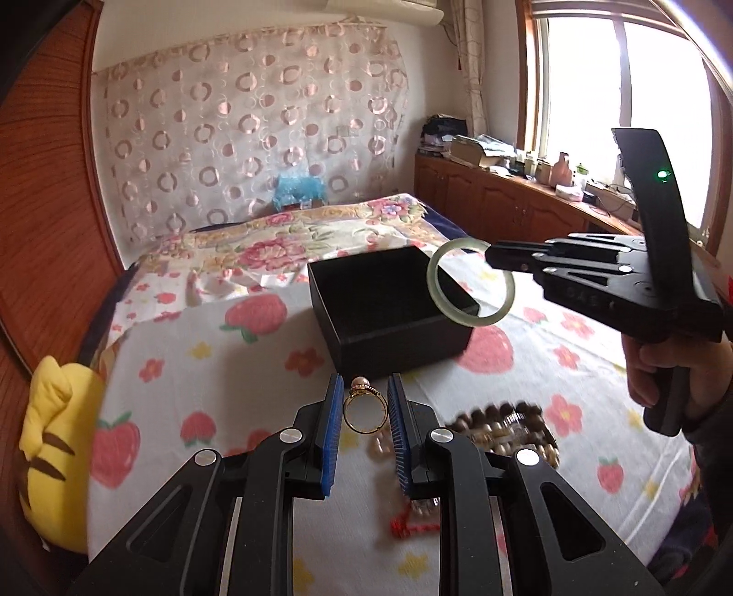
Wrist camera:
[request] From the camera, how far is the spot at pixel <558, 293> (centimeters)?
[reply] The distance from the camera to the spot at pixel <558, 293> is 12.4 cm.
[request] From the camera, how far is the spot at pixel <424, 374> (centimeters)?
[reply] The distance from the camera to the spot at pixel <424, 374> is 24.4 cm.
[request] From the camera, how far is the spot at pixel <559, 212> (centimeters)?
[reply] The distance from the camera to the spot at pixel <559, 212> is 108.5 cm.
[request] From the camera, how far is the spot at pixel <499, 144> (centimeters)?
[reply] The distance from the camera to the spot at pixel <499, 144> is 146.4 cm.
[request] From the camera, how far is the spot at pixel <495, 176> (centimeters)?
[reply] The distance from the camera to the spot at pixel <495, 176> is 139.9 cm.
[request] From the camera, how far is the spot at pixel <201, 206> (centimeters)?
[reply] The distance from the camera to the spot at pixel <201, 206> is 166.5 cm.
